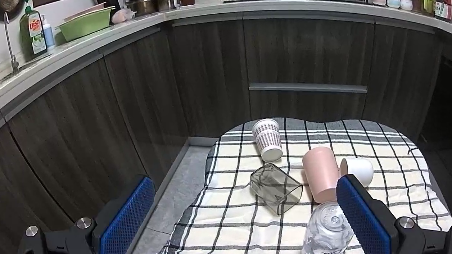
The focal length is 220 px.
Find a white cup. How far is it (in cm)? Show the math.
Position in the image: (266, 130)
Edges: (256, 142), (280, 138)
Size in the image = √((280 - 256)² + (142 - 138)²) = 24 px
Actual size ≈ 6.1 cm
Depth = focal length × actual size / size in the image = 220 × 6.1 / 24 = 55.9 cm
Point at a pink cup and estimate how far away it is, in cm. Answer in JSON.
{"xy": [320, 167], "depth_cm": 41.9}
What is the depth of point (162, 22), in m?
0.933
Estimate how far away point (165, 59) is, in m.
1.002
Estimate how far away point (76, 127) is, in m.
0.504
